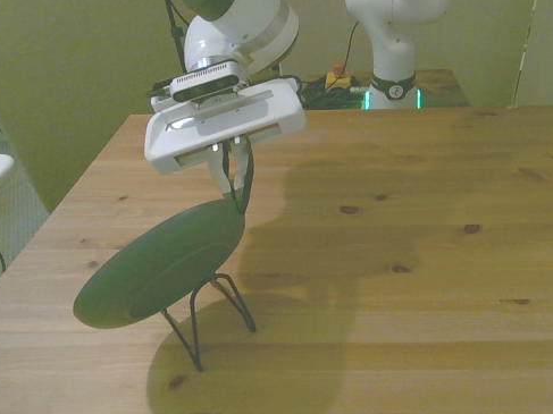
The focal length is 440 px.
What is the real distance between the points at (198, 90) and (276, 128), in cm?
11.3
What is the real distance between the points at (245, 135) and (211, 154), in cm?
4.6
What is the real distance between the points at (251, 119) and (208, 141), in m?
0.057
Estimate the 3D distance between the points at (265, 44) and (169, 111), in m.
0.154
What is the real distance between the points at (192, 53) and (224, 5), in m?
0.104
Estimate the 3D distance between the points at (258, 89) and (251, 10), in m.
0.098
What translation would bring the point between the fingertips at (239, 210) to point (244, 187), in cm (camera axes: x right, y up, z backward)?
0.5, 2.4, -0.6
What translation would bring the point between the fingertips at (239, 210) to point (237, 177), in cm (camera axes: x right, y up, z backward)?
-0.4, 3.5, -1.4
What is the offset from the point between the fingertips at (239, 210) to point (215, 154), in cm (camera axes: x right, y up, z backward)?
-3.6, 5.9, -4.0
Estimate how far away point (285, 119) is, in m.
0.533
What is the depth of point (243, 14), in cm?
55.3
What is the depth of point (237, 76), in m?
0.571
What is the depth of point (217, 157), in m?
0.514
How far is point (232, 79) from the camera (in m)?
0.564
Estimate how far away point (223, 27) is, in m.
0.570
